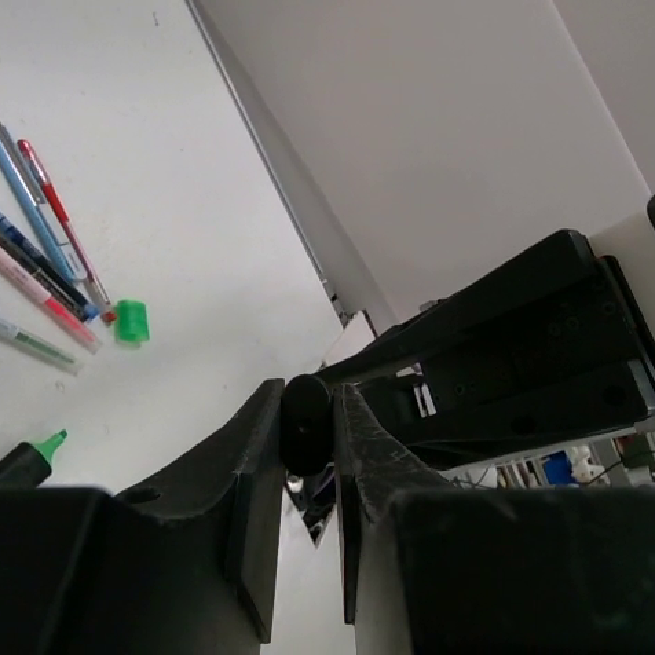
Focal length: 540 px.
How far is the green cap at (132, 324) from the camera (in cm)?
44.8
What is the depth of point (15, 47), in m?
0.432
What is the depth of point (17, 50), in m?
0.433
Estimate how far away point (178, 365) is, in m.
0.483
